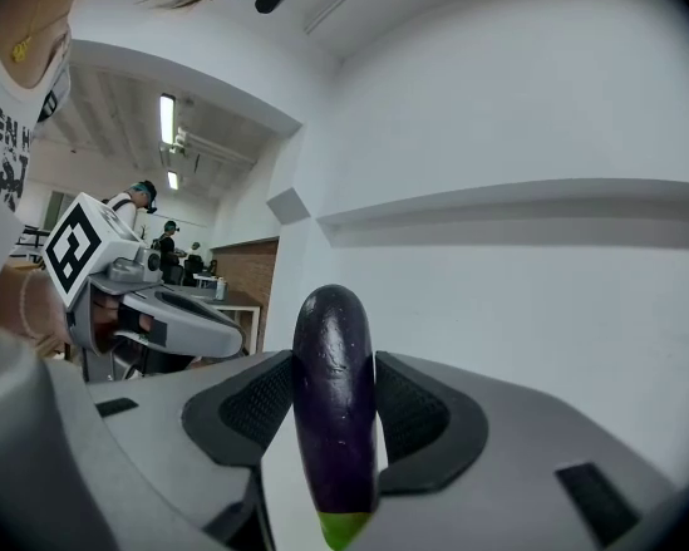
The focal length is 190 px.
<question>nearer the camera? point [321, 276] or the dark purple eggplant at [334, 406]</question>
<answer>the dark purple eggplant at [334, 406]</answer>
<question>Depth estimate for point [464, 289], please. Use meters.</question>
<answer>0.66 meters</answer>
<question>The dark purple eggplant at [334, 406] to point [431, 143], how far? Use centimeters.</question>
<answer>89 centimeters</answer>
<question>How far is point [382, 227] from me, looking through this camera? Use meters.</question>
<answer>0.97 meters</answer>
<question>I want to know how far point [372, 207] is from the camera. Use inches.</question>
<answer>34 inches</answer>
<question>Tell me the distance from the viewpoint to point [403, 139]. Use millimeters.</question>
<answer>729 millimeters</answer>
